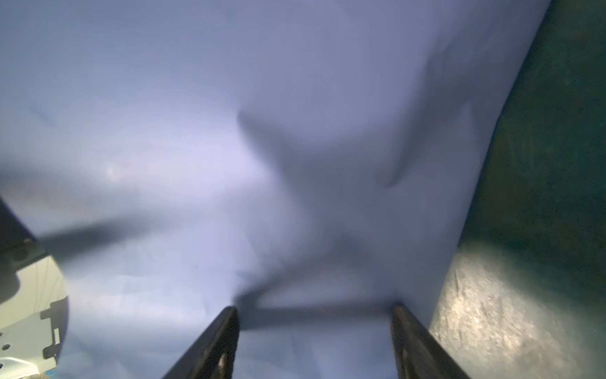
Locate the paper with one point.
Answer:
[222, 129]

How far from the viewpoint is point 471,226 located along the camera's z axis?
12.8 cm

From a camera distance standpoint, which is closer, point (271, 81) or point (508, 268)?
point (271, 81)

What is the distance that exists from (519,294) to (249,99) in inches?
6.10

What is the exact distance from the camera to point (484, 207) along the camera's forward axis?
4.86 inches

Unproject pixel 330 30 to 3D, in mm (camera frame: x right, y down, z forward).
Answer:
(9, -45, 69)

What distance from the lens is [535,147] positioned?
0.108 meters

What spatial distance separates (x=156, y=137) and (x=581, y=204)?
17.6 centimetres

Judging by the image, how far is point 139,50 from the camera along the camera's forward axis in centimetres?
7.5

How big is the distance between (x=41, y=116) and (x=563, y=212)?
208 mm

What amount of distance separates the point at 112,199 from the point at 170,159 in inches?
1.02

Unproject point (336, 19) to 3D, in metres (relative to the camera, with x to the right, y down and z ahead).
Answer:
(0.010, -0.048, 0.069)

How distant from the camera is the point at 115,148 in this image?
0.256 feet

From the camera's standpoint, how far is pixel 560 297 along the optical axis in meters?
0.106

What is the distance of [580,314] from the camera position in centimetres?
10.2

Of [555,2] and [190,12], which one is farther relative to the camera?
[555,2]

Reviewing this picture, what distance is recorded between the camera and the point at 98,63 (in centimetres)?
7.6

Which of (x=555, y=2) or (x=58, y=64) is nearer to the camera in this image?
(x=58, y=64)
